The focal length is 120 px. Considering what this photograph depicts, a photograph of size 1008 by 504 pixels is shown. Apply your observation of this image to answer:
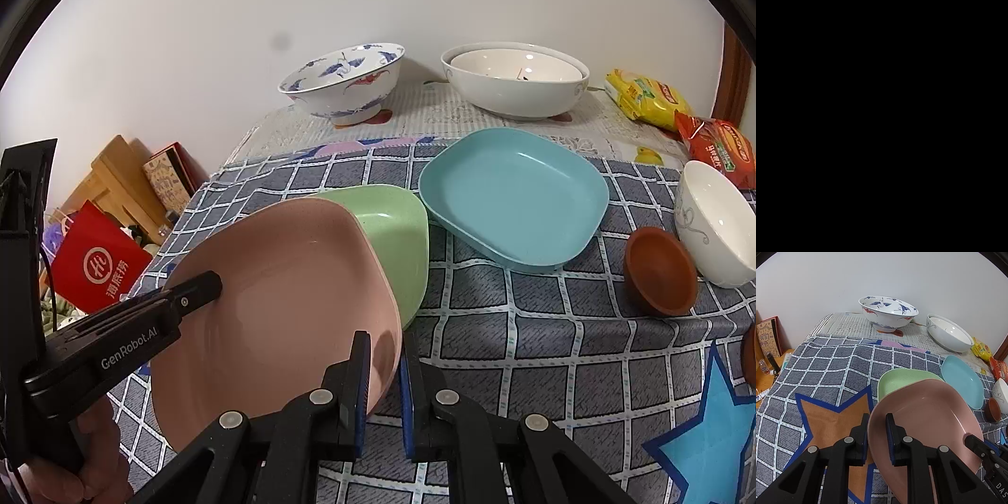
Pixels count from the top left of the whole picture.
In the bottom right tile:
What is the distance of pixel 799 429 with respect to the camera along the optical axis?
125 mm

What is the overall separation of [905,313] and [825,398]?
362mm

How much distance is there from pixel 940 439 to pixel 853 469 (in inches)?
4.74

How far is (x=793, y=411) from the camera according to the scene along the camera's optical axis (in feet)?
0.443

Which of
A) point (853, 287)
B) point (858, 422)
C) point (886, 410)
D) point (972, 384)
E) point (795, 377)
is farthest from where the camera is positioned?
point (853, 287)

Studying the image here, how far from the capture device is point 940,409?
148mm

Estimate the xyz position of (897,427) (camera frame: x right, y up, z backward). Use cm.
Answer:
(1.4, -4.2, -9.6)

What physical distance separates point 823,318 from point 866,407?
37.1cm

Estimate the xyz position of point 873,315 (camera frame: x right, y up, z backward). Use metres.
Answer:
(-0.019, 0.158, -0.275)

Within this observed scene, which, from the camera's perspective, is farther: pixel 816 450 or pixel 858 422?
pixel 858 422

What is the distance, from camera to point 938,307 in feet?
1.266

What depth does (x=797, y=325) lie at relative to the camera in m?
0.410

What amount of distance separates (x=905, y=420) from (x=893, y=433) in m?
0.055

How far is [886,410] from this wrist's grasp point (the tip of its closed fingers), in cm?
1.4

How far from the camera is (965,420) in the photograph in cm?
13.1

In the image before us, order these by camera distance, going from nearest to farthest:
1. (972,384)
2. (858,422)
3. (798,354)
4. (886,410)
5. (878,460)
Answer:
(878,460) < (886,410) < (858,422) < (798,354) < (972,384)

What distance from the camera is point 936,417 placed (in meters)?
0.142

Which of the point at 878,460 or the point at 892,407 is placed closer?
the point at 878,460

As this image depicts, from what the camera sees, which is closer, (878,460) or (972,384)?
(878,460)

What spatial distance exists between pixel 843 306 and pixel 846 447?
18.51 inches

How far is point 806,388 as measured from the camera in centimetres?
16.6

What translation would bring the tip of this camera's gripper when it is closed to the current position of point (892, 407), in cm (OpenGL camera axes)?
(1.8, 1.1, -0.7)

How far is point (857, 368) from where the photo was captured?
21.2 centimetres

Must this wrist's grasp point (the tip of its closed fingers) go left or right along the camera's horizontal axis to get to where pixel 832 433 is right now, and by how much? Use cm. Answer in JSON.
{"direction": "left", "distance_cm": 6.0}

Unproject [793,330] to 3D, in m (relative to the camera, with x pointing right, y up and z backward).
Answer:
(-0.419, 0.239, -0.423)

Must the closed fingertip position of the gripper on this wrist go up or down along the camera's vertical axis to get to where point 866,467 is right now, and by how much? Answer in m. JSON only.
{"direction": "down", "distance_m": 0.075}

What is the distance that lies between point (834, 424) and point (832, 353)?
0.530ft
